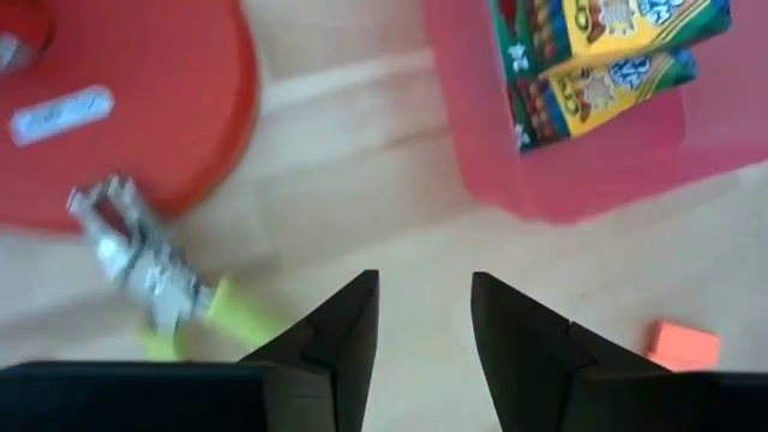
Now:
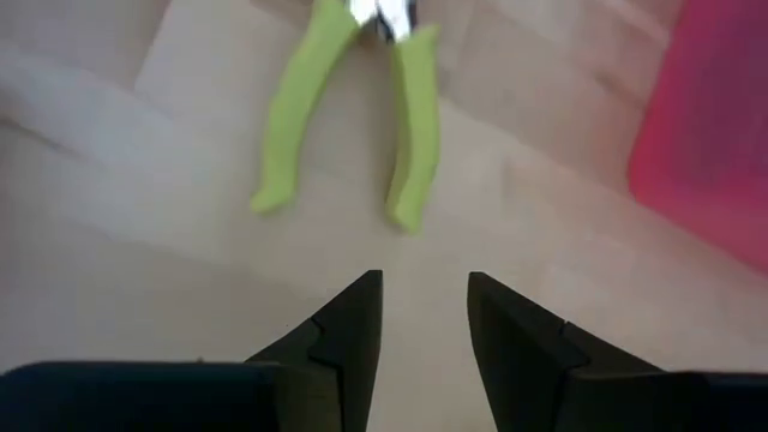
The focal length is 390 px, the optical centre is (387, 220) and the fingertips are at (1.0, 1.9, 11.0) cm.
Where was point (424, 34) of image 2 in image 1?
[219, 292]
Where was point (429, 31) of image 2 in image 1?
[223, 287]
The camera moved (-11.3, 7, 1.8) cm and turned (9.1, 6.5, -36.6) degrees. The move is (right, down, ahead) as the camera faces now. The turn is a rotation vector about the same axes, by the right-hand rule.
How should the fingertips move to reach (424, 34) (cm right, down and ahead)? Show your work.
In image 1: (219, 292)
Lens distortion: small
Without the rotation = (219, 292) rotated by (-9.1, -6.5, 36.6) degrees = (131, 220)
Shift in x = 131 − 424 = -293 px
Pixels from centre = 131 − 387 = -256 px
Depth = (focal length × move right − pixels from centre × move ahead) / shift = (390 × (-11.3) − (-256) × 1.8) / (-293) = (-4407 − (-460.8)) / (-293) = -3946.2 / (-293) = 13.5 cm
Right of the camera = (x − centre x) × depth / focal length = (424 − 387) × 13.5 / 390 = 1.3 cm
Down from the camera = (y − centre y) × depth / focal length = (34 − 220) × 13.5 / 390 = -6.4 cm
From the fingertips = (right, down, depth) − fingertips = (1.3, -6.4, 13.5) − (1.0, 1.9, 11.0) = (0.3, -8.3, 2.5) cm
Between the fingers? no
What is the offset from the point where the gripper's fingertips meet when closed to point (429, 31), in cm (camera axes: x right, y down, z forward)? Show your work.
In image 1: (223, 287)
Lens distortion: small
Without the rotation = (223, 287) rotated by (-9.1, -6.5, 36.6) degrees = (139, 218)
Shift in x = 139 − 429 = -290 px
Pixels from centre = 139 − 387 = -248 px
Depth = (focal length × move right − pixels from centre × move ahead) / shift = (390 × (-11.3) − (-248) × 1.8) / (-290) = (-4407 − (-446.4)) / (-290) = -3960.6 / (-290) = 13.7 cm
Right of the camera = (x − centre x) × depth / focal length = (429 − 387) × 13.7 / 390 = 1.5 cm
Down from the camera = (y − centre y) × depth / focal length = (31 − 220) × 13.7 / 390 = -6.6 cm
From the fingertips = (right, down, depth) − fingertips = (1.5, -6.6, 13.7) − (1.0, 1.9, 11.0) = (0.5, -8.5, 2.7) cm
Between the fingers? no
